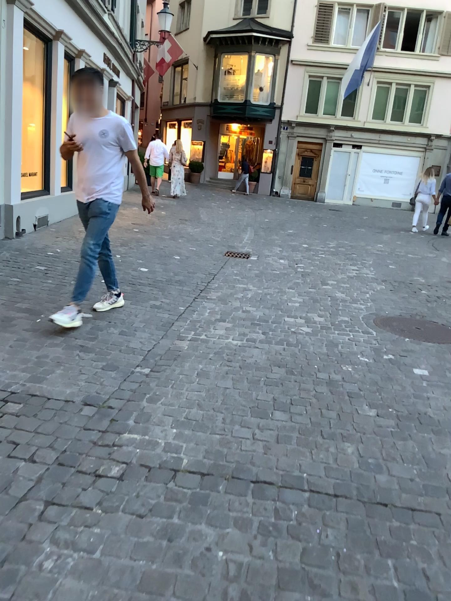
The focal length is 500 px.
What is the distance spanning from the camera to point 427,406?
9.20 ft

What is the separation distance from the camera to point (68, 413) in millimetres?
2400

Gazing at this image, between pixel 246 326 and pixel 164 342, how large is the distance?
768 millimetres

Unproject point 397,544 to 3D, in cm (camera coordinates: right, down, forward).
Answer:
(60, 87, 172)

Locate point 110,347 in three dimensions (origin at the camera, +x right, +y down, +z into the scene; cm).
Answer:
(-75, 35, 326)

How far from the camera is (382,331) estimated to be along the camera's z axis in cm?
409

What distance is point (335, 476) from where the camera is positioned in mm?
2074

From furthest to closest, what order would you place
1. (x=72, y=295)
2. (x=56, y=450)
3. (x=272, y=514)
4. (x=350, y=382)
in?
(x=72, y=295) > (x=350, y=382) > (x=56, y=450) > (x=272, y=514)

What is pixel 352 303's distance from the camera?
15.8ft

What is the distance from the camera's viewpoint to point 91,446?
216cm

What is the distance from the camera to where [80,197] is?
3496 millimetres

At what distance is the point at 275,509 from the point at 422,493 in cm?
64

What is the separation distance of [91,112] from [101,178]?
44 centimetres

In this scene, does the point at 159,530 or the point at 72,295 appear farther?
the point at 72,295

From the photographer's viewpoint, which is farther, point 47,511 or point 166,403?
point 166,403

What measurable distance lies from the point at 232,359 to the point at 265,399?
581mm

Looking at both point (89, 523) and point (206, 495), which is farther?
point (206, 495)

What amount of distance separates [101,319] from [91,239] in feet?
2.07

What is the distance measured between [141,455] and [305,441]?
2.50 feet

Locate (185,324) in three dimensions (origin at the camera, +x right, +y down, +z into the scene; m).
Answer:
(-0.30, 0.23, 3.88)

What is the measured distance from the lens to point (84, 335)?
3.39m

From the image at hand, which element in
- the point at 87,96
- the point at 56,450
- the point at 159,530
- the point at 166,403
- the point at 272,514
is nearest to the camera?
the point at 159,530

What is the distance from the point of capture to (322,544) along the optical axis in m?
1.69
